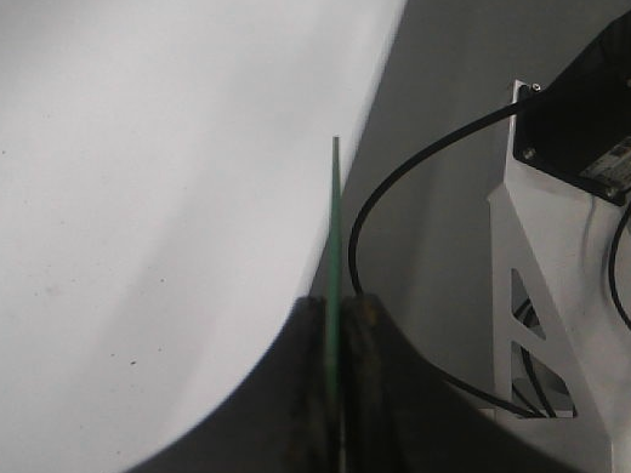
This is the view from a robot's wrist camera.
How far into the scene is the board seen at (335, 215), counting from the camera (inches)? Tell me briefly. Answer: Close to 7.4 in.
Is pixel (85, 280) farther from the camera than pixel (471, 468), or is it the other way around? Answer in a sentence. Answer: I'd go with pixel (85, 280).
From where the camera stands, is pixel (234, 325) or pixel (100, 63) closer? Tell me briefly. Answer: Pixel (234, 325), I think.
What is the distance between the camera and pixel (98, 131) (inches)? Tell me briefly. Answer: Depth: 12.6 in.
